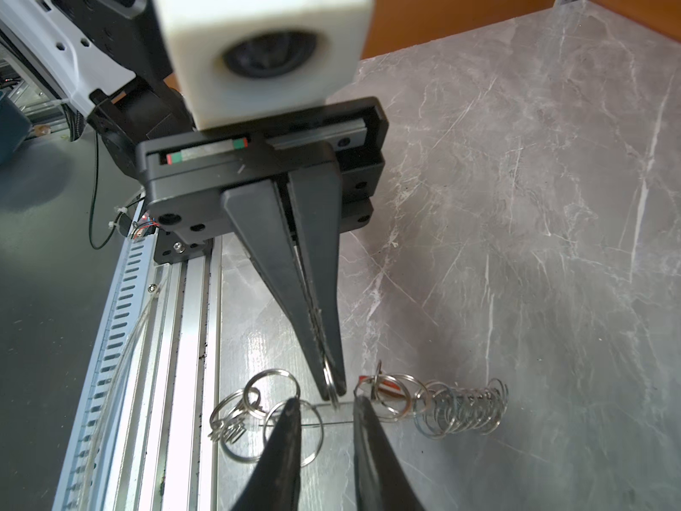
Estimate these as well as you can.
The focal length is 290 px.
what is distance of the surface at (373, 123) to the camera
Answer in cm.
The depth is 12.4cm.
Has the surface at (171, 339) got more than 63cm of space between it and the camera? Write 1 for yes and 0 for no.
0
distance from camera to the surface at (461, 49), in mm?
I'd say 514mm.
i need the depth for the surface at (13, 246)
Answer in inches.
Its depth is about 15.1in.
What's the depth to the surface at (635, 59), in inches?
That's 17.2in.
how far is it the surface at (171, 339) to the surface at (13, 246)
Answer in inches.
Straight line: 12.6in.
